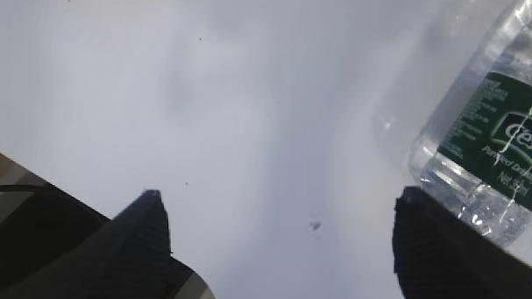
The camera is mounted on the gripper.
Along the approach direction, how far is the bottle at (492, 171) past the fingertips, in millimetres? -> Estimated 86 mm.
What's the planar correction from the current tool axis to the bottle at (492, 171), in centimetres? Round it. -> Move the gripper 11 cm right and 5 cm down.
